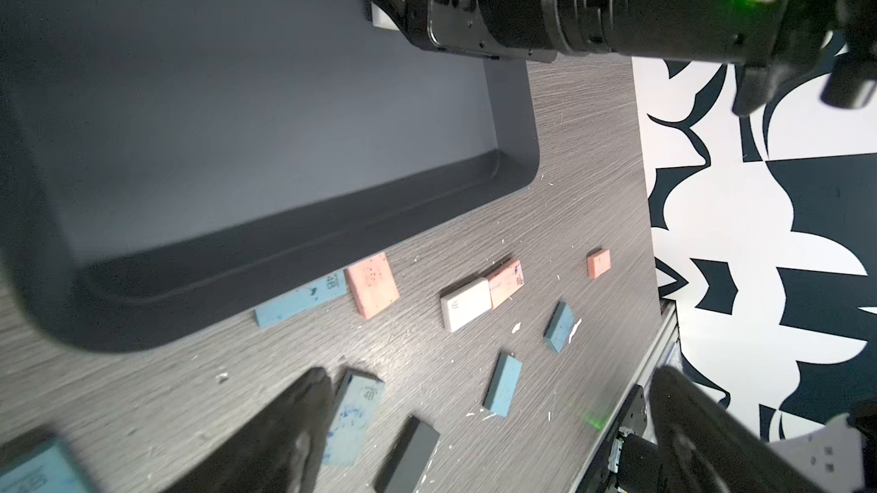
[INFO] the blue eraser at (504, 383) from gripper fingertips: 22.6 centimeters
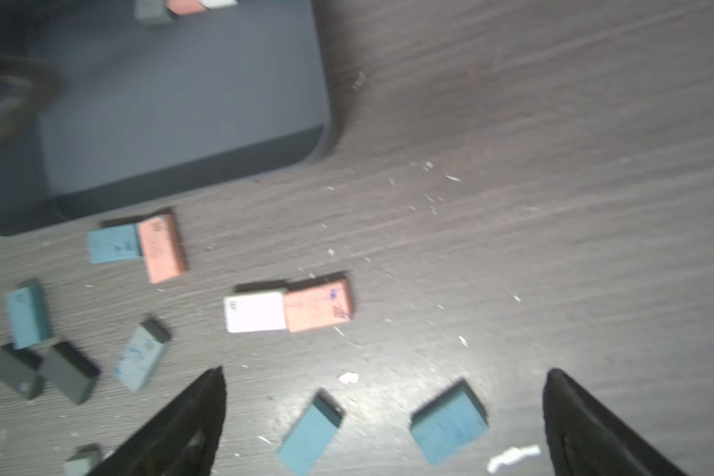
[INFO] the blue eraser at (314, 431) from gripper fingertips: 16.7 centimeters
